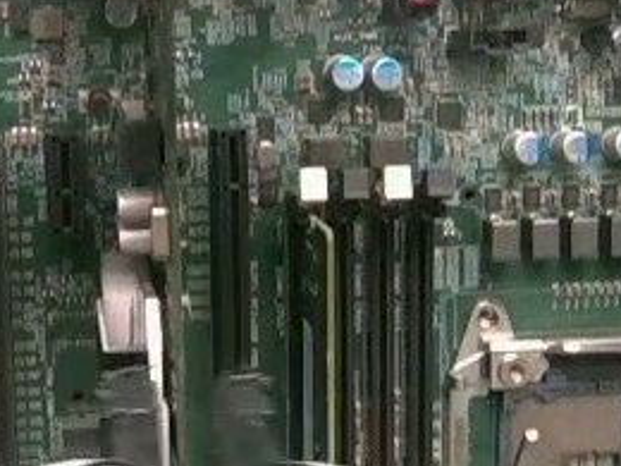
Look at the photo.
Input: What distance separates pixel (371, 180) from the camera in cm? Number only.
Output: 23
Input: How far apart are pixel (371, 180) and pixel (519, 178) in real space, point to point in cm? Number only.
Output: 4
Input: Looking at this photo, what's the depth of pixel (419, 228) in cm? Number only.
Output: 25
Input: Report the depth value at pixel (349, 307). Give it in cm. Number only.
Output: 25
